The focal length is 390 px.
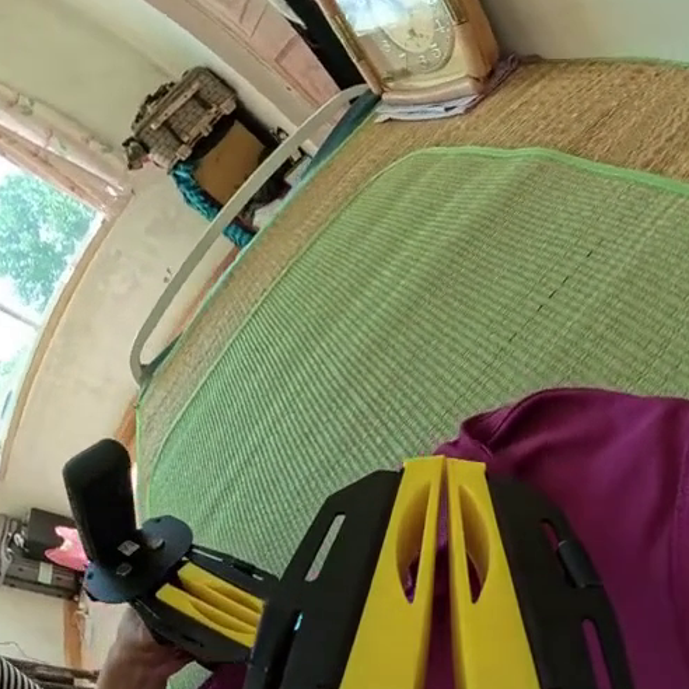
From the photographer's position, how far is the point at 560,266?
293mm

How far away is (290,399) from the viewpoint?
470mm

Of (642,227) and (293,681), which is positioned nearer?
(293,681)

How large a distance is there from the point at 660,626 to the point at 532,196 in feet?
1.262

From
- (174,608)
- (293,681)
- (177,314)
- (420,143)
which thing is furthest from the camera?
(177,314)

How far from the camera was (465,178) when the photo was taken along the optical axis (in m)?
0.468

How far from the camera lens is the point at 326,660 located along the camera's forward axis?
54 millimetres

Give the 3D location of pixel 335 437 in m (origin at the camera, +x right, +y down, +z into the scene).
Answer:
(-0.010, 0.088, 0.373)

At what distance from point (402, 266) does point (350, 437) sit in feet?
0.670

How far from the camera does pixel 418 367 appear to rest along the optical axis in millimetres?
345

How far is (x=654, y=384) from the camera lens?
19.1 centimetres

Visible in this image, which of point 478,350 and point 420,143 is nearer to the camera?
point 478,350

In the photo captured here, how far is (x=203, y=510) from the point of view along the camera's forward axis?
1.617ft

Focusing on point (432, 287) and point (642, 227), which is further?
point (432, 287)

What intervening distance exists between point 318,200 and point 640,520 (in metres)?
0.782

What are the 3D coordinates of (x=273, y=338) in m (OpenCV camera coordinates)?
(-0.104, -0.011, 0.595)

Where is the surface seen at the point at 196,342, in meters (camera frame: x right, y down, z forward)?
(-0.329, -0.017, 0.880)

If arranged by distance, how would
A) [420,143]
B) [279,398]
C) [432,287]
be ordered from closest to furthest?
1. [432,287]
2. [279,398]
3. [420,143]

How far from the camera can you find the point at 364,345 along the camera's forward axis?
0.415 meters

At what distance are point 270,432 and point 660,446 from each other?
403 millimetres

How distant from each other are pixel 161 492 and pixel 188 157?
1.948 meters

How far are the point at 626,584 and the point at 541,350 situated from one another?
0.172m

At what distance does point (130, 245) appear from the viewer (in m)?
2.723
